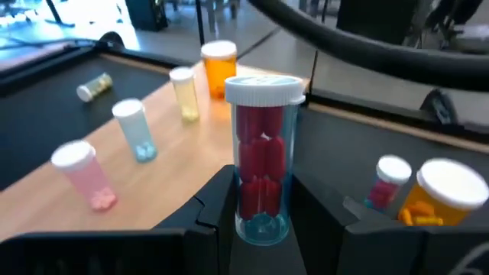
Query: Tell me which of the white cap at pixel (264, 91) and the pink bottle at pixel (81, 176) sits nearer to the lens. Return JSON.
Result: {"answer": "white cap"}
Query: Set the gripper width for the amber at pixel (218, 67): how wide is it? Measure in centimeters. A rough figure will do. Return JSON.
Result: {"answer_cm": 4}
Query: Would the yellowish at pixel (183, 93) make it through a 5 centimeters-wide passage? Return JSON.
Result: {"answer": true}
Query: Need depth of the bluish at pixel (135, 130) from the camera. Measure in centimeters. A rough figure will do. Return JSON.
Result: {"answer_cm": 23}
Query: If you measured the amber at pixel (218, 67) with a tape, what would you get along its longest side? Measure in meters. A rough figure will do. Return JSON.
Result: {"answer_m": 0.08}
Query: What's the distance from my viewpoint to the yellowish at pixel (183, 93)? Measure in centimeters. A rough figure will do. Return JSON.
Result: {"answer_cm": 28}
